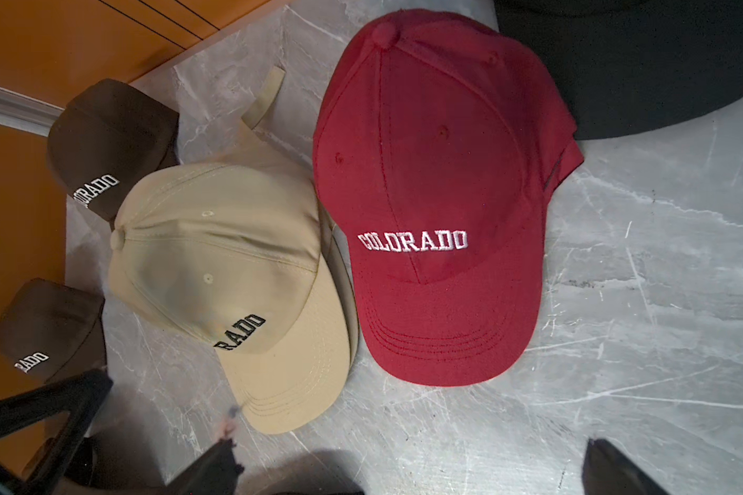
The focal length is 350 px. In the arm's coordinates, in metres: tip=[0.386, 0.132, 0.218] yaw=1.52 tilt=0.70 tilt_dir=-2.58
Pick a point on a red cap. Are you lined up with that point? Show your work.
Red cap: at (446, 151)
Where the gripper would land, going straight down: (520, 356)
Error right in the picture ~ -0.025 m
Error up in the picture ~ 0.118 m
Picture right, in the arm's axes = (cos(yaw), sin(yaw)) = (cos(1.52), sin(1.52)) = (0.051, 0.999)
Picture up, in the arm's axes = (-sin(yaw), cos(yaw)) = (-0.999, 0.051)
Move = error right * picture right + error up * picture up = -0.025 * (0.051, 0.999) + 0.118 * (-0.999, 0.051) = (-0.119, -0.019) m
Goal = tip + move = (0.386, 0.132) + (-0.119, -0.019) = (0.267, 0.113) m
Length of the move = sqrt((-0.119)**2 + (-0.019)**2) = 0.121 m
Lined up (within 0.02 m)? 0.121 >= 0.02, so no
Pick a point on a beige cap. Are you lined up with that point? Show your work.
Beige cap: at (226, 254)
Where the gripper would land, going straight down: (520, 356)
Error right in the picture ~ -0.226 m
Error up in the picture ~ 0.072 m
Picture right, in the arm's axes = (cos(yaw), sin(yaw)) = (cos(1.52), sin(1.52)) = (0.051, 0.999)
Picture up, in the arm's axes = (-sin(yaw), cos(yaw)) = (-0.999, 0.051)
Move = error right * picture right + error up * picture up = -0.226 * (0.051, 0.999) + 0.072 * (-0.999, 0.051) = (-0.083, -0.222) m
Goal = tip + move = (0.386, 0.132) + (-0.083, -0.222) = (0.303, -0.090) m
Length of the move = sqrt((-0.083)**2 + (-0.222)**2) = 0.237 m
Lined up (within 0.02 m)? 0.237 >= 0.02, so no
